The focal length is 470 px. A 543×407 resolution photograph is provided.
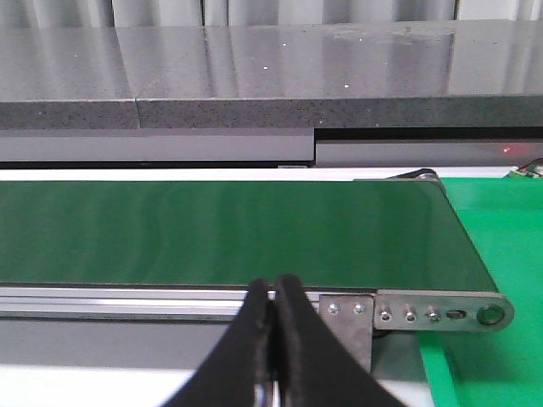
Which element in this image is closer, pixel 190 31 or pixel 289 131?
pixel 289 131

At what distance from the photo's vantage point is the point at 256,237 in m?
0.346

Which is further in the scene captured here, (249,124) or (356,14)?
(356,14)

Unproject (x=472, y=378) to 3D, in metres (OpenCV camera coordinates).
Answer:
(0.130, 0.113, 0.313)

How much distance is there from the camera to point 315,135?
602mm

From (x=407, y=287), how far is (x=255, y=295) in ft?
0.688

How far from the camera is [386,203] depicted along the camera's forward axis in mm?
385

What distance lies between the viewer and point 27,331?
14.49 inches

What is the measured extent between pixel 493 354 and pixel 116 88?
1.706 ft

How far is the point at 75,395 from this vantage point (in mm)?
316

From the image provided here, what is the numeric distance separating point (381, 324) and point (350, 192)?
13.7 cm

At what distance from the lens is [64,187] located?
0.427 metres

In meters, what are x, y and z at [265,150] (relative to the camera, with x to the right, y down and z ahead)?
(-0.007, -0.069, 0.610)

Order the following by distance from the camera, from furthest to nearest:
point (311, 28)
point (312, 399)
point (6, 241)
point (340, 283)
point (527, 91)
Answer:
point (311, 28) > point (527, 91) > point (6, 241) > point (340, 283) > point (312, 399)

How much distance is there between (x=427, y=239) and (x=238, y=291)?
14.0 centimetres

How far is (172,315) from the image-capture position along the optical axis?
0.308m

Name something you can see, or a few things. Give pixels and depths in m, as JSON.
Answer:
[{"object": "green mat", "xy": [522, 254], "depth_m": 0.430}]

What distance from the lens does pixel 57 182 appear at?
43.6cm
